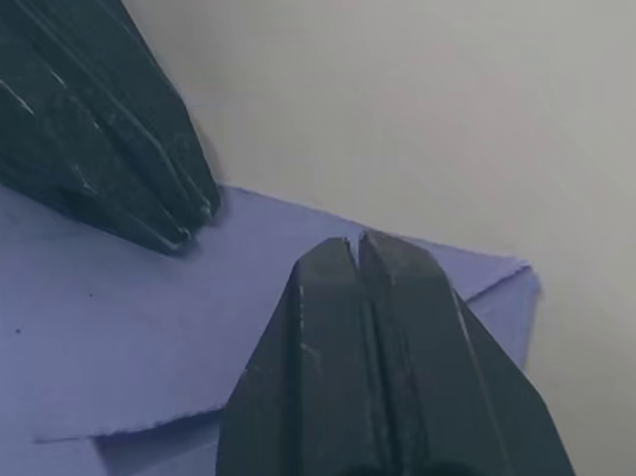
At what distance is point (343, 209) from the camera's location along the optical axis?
4.29 inches

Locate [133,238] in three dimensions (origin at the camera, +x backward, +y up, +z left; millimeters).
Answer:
(-100, 0, 27)

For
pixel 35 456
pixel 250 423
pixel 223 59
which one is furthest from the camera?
pixel 223 59

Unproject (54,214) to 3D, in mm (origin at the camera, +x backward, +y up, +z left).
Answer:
(-103, 4, 41)

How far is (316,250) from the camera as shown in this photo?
86 millimetres

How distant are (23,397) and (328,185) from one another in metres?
0.055

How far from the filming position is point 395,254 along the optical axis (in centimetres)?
8.2

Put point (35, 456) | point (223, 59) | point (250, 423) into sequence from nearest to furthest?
point (250, 423) → point (35, 456) → point (223, 59)

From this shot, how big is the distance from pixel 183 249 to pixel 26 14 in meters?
0.041

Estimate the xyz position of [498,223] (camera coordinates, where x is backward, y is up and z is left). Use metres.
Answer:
(-0.107, 0.002, -0.028)

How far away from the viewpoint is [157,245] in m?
0.100

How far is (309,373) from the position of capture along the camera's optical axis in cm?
6.5

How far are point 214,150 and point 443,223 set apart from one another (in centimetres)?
4.0

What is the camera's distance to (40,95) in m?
0.090

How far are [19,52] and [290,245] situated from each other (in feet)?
0.155

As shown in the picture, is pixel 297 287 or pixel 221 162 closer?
pixel 297 287

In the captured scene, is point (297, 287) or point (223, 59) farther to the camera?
point (223, 59)

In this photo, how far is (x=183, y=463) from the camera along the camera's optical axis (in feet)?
0.274

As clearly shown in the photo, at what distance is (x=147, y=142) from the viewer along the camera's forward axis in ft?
0.317

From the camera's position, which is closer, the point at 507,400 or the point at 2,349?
the point at 507,400

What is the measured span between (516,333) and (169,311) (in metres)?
0.047

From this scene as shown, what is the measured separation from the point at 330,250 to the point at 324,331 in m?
0.017

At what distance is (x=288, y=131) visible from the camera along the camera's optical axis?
0.117m
